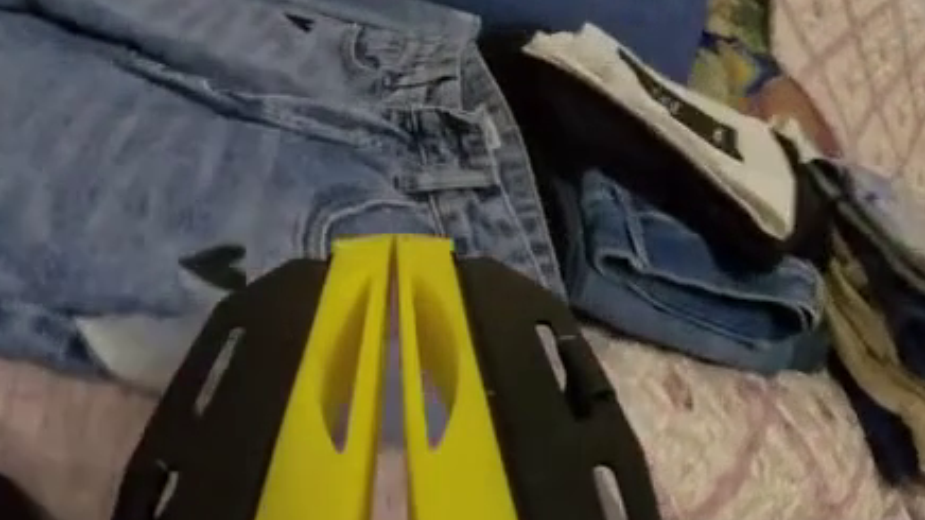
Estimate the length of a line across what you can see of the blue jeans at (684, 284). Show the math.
Real size ≈ 11.6 cm
Edge pixels: (658, 344), (703, 241)
Apparent size = sqrt((703 - 658)^2 + (344 - 241)^2) = 112 px
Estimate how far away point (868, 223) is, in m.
0.72
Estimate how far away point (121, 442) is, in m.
0.33
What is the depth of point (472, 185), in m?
0.58
